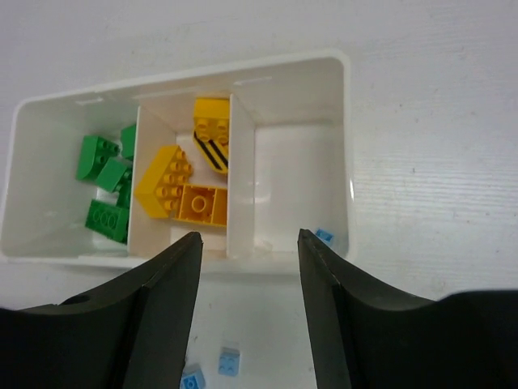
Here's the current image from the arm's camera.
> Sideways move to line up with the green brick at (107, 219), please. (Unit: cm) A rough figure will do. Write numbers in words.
left by fifteen centimetres
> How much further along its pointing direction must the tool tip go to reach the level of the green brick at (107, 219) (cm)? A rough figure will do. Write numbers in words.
eleven centimetres
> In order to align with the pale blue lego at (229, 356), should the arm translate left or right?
left
